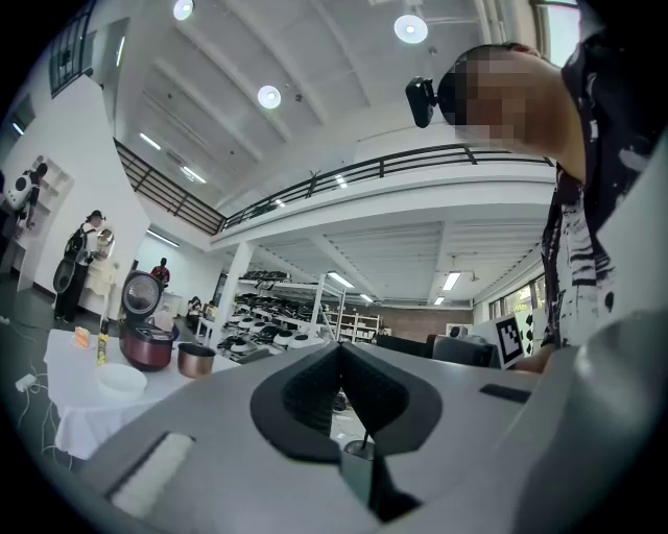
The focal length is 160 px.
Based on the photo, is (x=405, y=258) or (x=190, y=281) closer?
(x=405, y=258)

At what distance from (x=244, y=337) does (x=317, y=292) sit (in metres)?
1.327

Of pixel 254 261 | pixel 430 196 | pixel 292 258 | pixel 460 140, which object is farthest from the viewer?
pixel 254 261

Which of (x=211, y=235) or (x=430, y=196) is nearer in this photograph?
(x=430, y=196)

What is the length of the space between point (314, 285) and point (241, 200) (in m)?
6.769

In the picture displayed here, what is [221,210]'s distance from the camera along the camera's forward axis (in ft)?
22.431

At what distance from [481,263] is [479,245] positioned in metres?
0.816

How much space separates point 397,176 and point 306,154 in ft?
13.269

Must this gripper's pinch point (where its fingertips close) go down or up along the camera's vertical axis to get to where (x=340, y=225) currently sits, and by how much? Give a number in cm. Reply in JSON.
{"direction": "up", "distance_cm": 57.2}

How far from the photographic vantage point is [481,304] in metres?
4.491

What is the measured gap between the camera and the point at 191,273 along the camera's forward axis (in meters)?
4.448

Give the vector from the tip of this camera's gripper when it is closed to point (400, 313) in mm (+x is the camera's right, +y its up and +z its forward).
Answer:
(2838, -2084, 6428)

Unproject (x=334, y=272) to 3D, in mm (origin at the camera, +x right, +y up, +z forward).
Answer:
(-31, -174, 3623)

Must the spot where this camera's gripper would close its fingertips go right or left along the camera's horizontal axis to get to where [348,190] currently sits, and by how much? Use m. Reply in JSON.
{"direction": "right", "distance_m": 0.149}

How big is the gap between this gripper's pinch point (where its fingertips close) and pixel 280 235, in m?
2.652

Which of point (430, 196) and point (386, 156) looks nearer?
point (430, 196)

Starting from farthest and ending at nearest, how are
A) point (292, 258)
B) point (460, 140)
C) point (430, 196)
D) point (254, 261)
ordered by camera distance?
point (254, 261) → point (292, 258) → point (460, 140) → point (430, 196)

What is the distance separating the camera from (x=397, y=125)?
3.162 metres

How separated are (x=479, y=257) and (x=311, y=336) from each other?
127.37 inches

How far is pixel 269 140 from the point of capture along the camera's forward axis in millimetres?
4319

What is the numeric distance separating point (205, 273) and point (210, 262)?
48.1 cm

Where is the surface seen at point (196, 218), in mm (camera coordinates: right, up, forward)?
(-4327, 1459, 3871)

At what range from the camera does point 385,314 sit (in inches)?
267.27

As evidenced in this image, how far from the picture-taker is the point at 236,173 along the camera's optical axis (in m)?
5.512

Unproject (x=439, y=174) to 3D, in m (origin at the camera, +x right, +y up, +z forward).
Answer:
(1.132, 0.989, 1.398)

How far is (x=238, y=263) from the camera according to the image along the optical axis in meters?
2.843

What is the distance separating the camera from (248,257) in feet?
9.979
